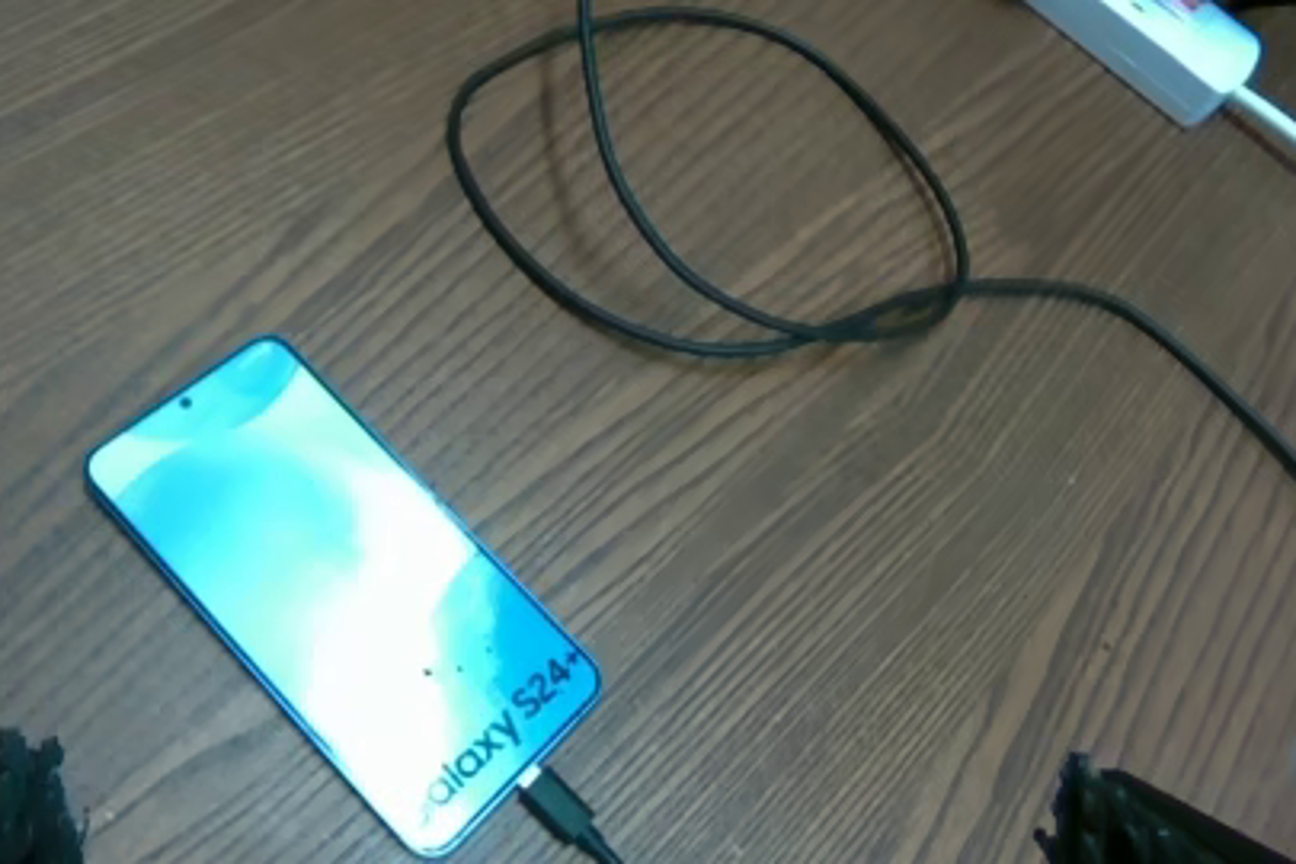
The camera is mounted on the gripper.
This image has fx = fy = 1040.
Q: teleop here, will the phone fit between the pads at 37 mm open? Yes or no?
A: No
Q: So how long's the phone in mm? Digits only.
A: 156
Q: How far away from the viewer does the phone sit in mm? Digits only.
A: 309
